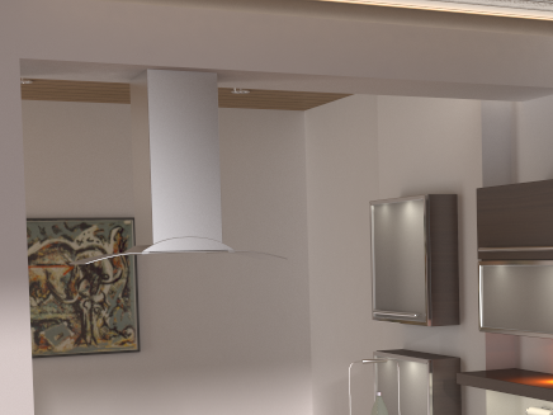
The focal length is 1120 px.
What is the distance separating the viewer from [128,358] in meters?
6.80

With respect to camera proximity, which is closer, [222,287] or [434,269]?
[434,269]

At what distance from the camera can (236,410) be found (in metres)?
7.01

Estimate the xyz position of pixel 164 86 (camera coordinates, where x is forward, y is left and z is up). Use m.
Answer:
(3.99, 0.38, 0.41)

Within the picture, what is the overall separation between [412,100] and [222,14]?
5.75 ft

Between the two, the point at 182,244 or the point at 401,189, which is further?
the point at 401,189

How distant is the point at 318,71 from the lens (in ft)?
13.5

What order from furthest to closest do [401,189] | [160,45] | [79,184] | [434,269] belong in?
[79,184], [401,189], [434,269], [160,45]

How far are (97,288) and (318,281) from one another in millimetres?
1351

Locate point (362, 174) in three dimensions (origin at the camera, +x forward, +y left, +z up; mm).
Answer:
(6452, -489, 188)

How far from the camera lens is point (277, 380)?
711cm

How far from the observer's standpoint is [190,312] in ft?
22.8

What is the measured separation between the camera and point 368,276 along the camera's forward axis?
20.9 ft

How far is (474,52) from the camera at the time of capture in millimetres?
4343

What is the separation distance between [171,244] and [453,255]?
64.0 inches

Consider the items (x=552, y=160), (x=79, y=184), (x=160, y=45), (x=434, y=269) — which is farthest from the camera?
(x=79, y=184)

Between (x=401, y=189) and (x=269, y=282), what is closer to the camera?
(x=401, y=189)

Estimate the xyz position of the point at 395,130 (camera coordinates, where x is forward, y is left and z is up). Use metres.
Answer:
(5.71, -0.60, 0.39)

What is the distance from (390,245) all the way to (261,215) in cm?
184

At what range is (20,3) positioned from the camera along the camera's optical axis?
12.4 ft

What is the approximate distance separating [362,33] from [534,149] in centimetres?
106

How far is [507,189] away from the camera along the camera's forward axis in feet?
14.5

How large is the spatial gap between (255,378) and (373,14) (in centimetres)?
338
